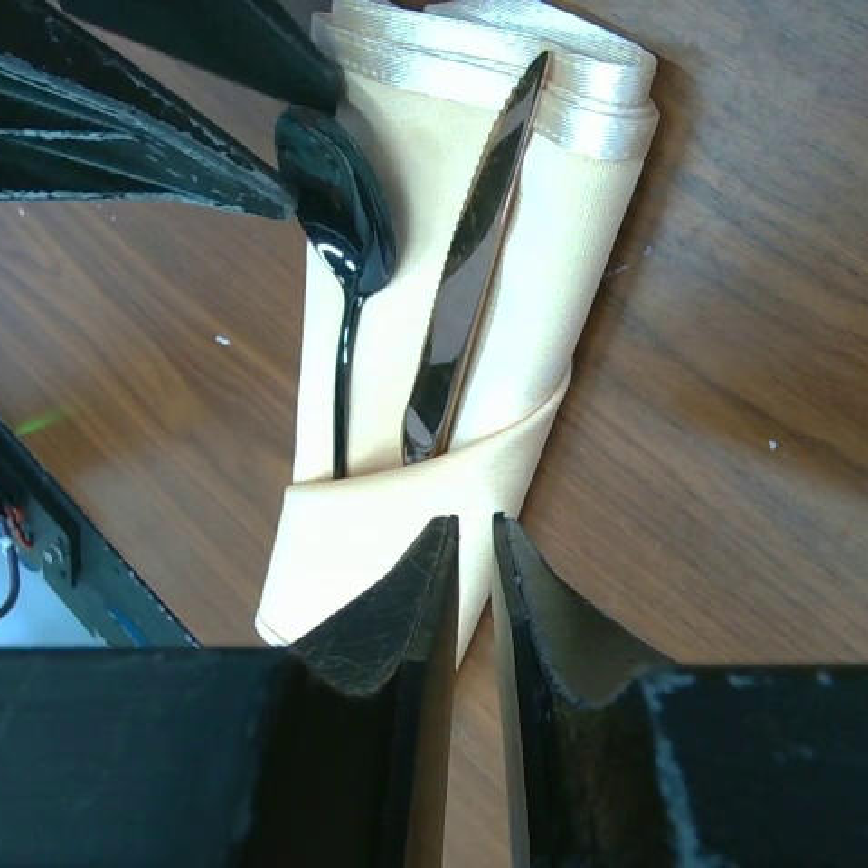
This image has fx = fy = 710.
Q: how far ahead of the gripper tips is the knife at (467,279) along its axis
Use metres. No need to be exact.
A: About 0.07m.
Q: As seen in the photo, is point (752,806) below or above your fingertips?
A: Below.
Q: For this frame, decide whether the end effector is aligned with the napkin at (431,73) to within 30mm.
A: No.
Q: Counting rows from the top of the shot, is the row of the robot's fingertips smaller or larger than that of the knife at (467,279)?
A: Larger.
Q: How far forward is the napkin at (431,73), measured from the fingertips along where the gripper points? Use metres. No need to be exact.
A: About 0.08m.
